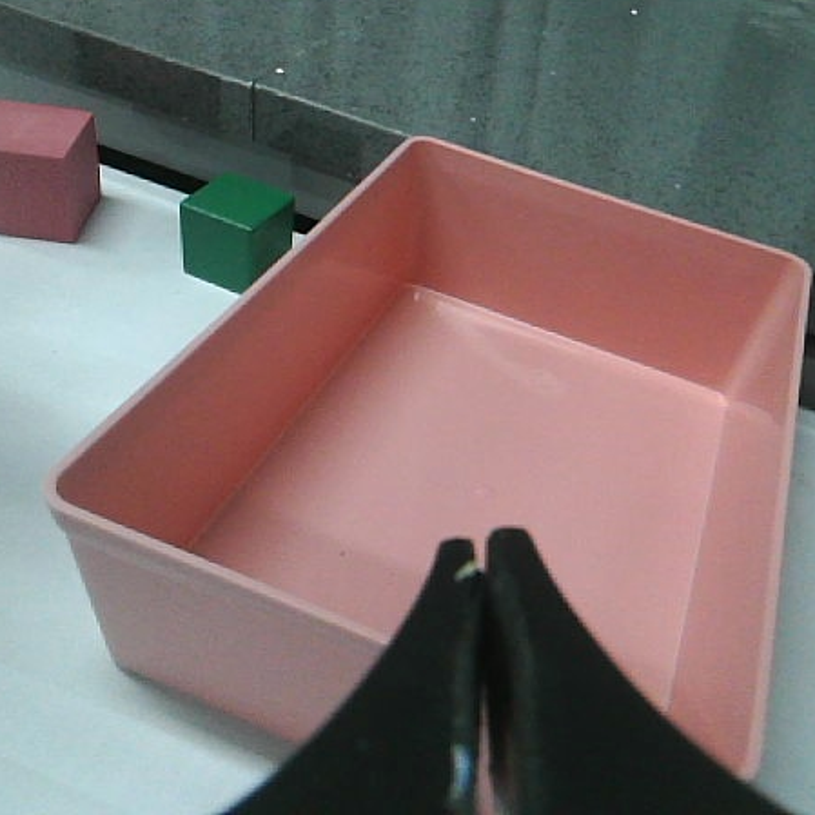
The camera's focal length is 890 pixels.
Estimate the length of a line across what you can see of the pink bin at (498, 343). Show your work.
True span ≈ 25.8 cm
Opposite edges: (114, 414), (786, 483)
Span in pixels = √((786 − 114)² + (483 − 414)²) = 676 px
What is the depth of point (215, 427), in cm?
38.5
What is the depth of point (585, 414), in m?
0.512
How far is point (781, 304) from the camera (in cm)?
49.6
